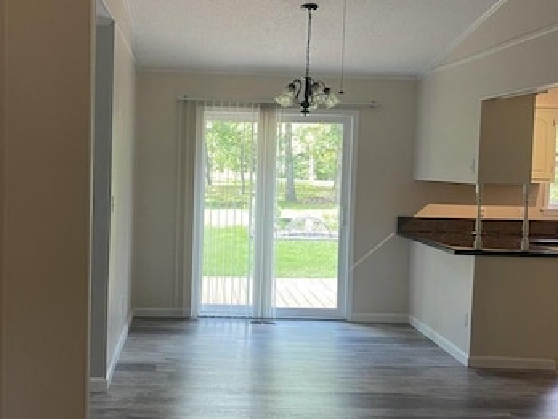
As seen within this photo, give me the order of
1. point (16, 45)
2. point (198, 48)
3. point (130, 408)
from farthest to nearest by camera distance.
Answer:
point (198, 48) → point (130, 408) → point (16, 45)

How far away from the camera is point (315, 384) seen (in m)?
4.70

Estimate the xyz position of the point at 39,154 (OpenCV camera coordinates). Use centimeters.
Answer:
(-121, -28, 320)

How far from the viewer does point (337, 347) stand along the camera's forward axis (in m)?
5.78

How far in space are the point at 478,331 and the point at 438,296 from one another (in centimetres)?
80

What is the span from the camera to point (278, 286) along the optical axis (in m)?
6.76

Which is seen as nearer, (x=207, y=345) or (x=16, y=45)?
(x=16, y=45)

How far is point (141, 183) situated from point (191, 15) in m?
1.94

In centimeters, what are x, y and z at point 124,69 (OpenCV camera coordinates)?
(-122, -110, 506)

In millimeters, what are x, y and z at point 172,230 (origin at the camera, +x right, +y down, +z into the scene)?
(-1084, 212, 6537)

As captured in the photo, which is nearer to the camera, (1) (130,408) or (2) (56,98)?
(2) (56,98)

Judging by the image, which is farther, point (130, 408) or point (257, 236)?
point (257, 236)

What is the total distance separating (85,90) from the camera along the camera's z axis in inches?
128

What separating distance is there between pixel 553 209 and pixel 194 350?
4026 millimetres

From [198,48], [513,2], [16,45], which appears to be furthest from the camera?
[198,48]

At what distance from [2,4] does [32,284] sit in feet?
4.61

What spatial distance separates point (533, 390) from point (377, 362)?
1137 millimetres

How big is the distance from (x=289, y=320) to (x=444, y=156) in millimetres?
2211

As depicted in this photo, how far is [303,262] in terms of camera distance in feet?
22.3

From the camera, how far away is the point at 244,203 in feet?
21.4

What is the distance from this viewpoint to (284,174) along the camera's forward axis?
6.69 meters

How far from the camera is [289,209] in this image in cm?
671

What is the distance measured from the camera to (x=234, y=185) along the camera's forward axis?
6535 millimetres
